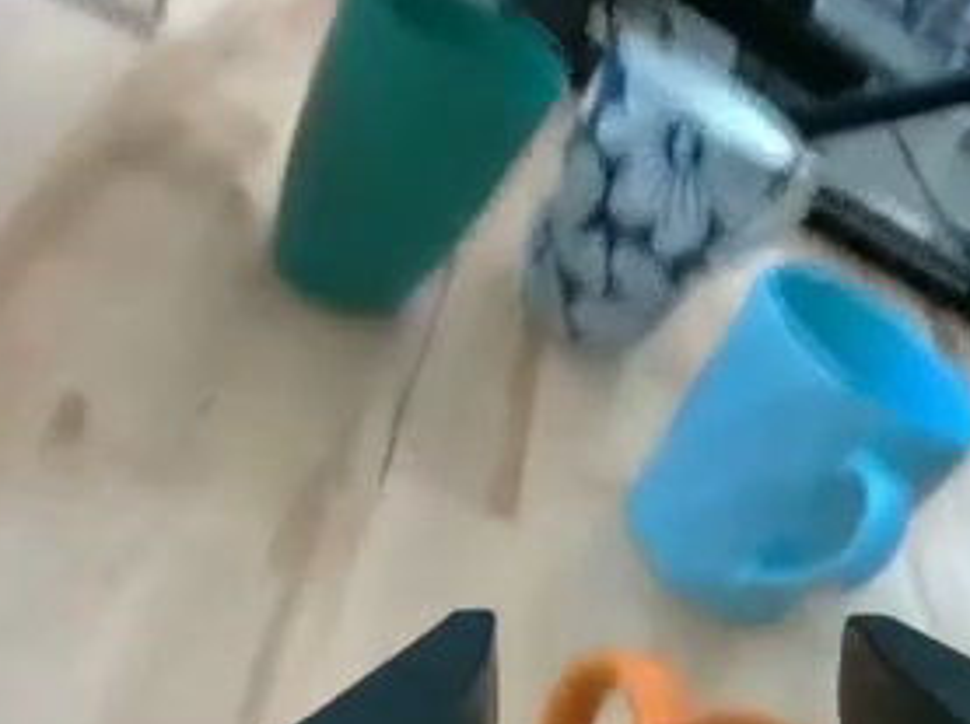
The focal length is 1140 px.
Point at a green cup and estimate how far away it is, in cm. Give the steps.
Position in the image: (439, 78)
Endpoints: (309, 98), (487, 197)
Span in pixels = sqrt((487 - 309)^2 + (197 - 98)^2) = 204 px
Real span: about 6.5 cm
Depth = focal length * real span / span in pixels = 1140 * 6.5 / 204 = 36.3 cm
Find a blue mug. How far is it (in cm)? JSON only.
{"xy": [828, 421], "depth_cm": 33.7}
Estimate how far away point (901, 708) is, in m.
0.090
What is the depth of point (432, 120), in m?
0.358
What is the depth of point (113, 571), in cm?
23.4
